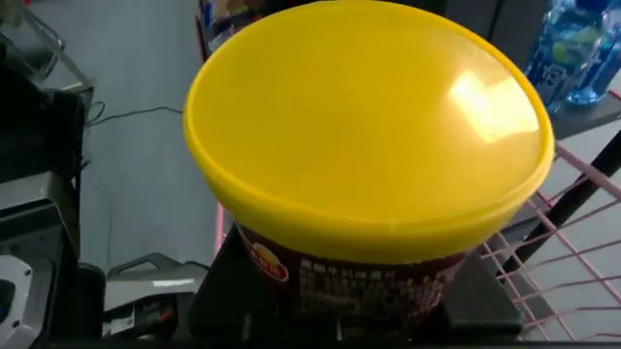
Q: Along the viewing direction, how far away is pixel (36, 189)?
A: Looks like 429 mm.
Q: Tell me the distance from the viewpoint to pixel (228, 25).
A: Maybe 890 mm.
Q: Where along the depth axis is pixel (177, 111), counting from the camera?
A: 1602 mm, roughly.
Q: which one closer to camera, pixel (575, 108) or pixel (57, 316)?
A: Pixel (57, 316), it seems.
